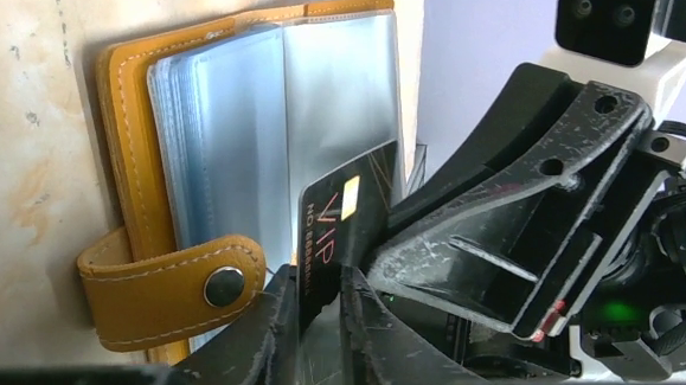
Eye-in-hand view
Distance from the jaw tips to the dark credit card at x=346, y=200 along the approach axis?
8 millimeters.
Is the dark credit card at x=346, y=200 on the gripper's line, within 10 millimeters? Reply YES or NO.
NO.
